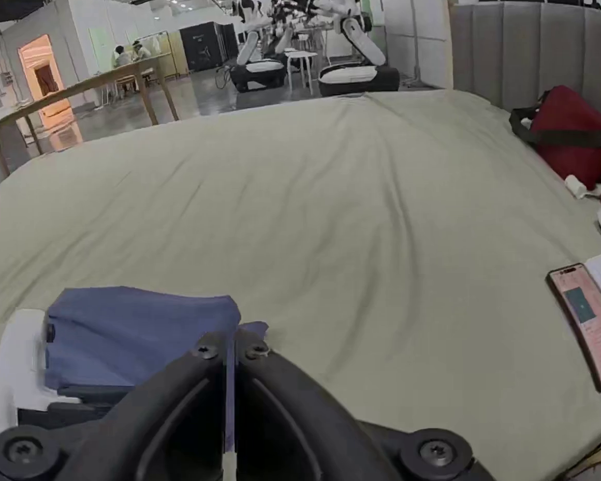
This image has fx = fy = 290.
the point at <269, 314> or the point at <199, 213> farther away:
point at <199, 213>
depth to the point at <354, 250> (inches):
14.4
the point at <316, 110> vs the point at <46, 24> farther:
point at <46, 24>
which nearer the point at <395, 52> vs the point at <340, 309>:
point at <340, 309>
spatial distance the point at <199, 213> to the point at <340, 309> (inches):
11.2
